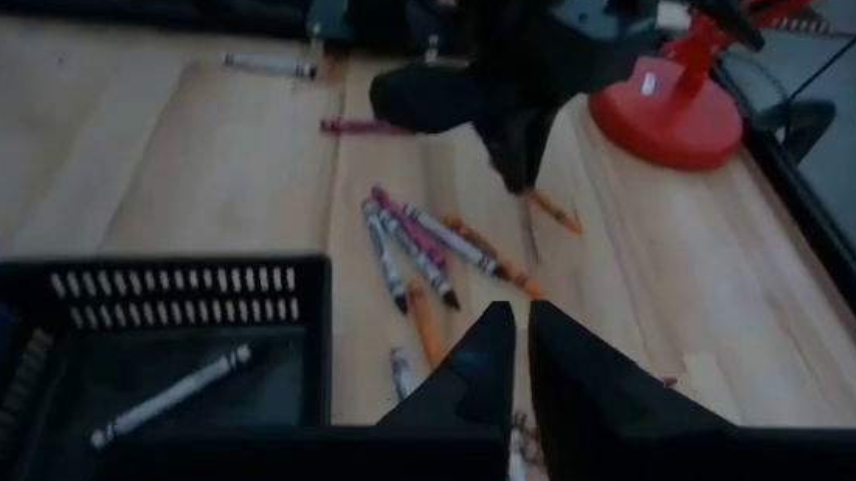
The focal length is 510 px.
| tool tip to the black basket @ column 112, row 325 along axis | 138 mm |
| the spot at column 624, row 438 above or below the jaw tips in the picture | below |
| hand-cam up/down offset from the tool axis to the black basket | 84 mm down |
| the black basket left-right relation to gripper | left |
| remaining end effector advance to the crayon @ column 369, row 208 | 245 mm |
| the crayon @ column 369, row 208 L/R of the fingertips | left |
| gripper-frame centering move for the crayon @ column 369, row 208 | 82 mm left, 52 mm down |
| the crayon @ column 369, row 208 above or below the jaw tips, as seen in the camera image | above |
